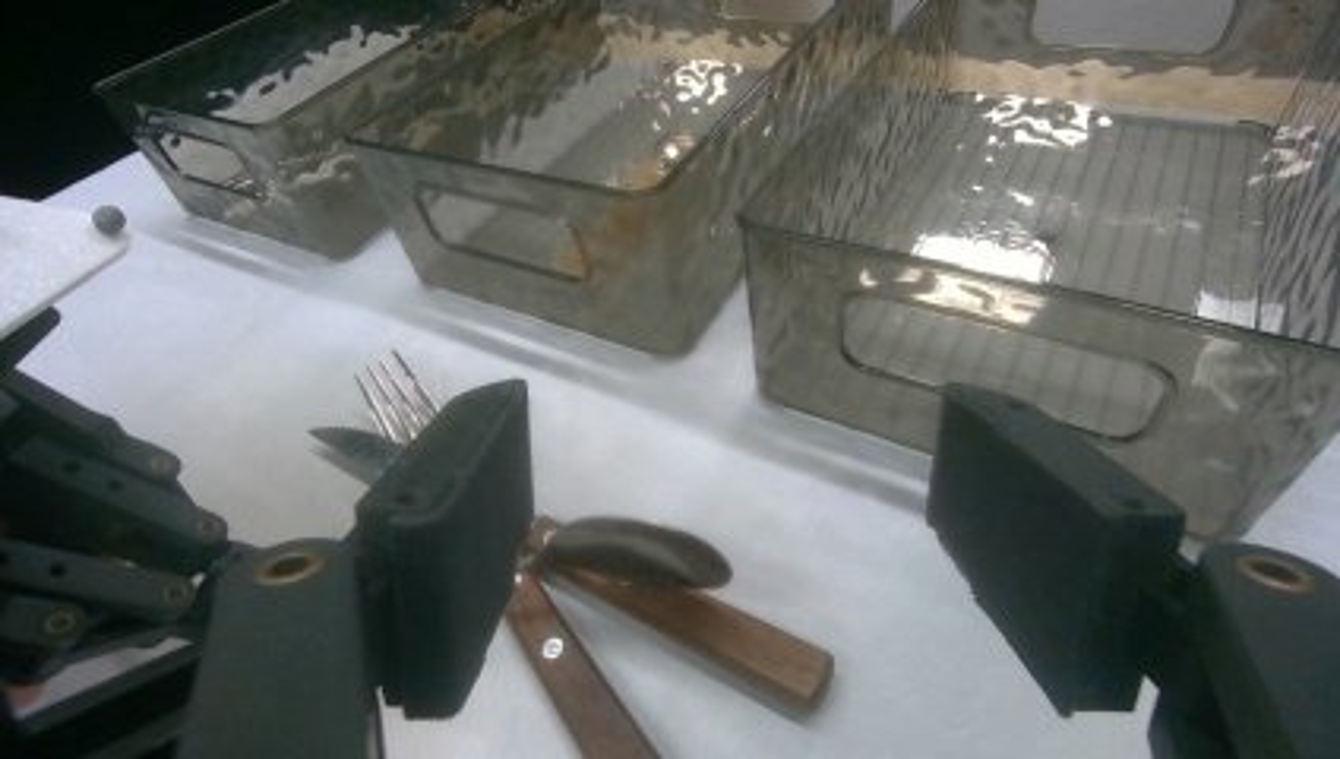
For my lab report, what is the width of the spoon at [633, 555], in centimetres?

1.7 centimetres

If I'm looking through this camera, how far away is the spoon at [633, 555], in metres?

That's 0.192 metres.

